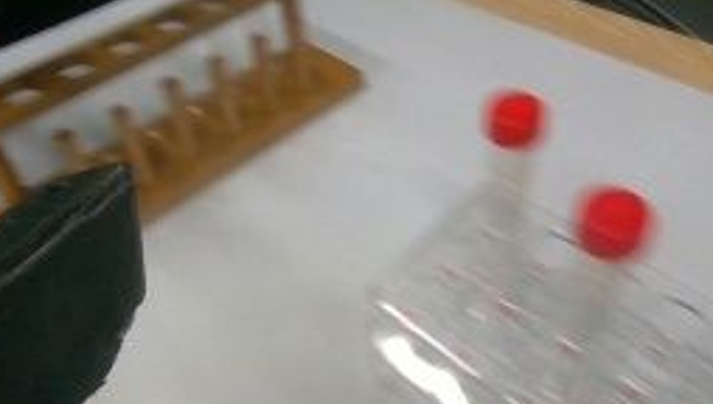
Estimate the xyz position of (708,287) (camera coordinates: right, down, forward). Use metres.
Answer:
(0.174, 0.042, 0.299)

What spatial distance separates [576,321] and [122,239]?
17.4 centimetres

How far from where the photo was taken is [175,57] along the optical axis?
48.1 cm

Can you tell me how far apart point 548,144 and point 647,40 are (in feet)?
0.613

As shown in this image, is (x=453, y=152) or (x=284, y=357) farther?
(x=453, y=152)

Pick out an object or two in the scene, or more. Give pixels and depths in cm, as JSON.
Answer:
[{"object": "red caps", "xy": [512, 122], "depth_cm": 20.4}]

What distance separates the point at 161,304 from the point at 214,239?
0.046 metres

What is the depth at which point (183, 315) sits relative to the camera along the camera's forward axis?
12.33 inches

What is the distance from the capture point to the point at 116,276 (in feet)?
0.268

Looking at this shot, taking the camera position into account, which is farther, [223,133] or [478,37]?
[478,37]

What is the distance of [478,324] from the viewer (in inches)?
8.54

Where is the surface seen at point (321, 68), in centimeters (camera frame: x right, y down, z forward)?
(-2.5, -9.5, 42.9)

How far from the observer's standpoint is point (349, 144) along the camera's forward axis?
39.4 centimetres

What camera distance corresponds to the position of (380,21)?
49.9cm

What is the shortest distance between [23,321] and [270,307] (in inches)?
9.92

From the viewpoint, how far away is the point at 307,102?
40.3 cm

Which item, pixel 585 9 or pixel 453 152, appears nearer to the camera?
pixel 453 152

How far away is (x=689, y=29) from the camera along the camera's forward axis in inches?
61.79
